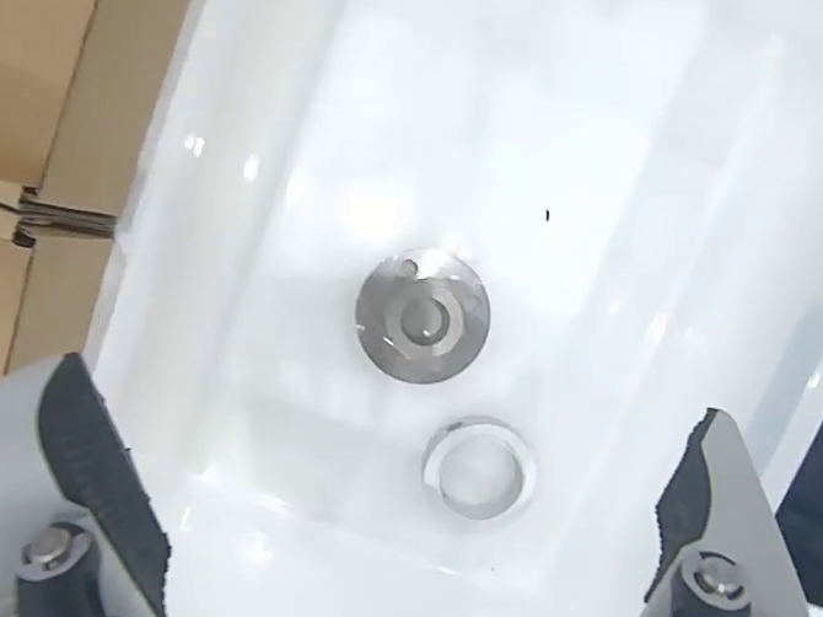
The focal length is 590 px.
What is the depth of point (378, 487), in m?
0.265
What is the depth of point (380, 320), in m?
0.234
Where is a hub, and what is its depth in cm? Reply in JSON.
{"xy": [421, 317], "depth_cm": 22.9}
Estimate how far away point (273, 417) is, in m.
0.257
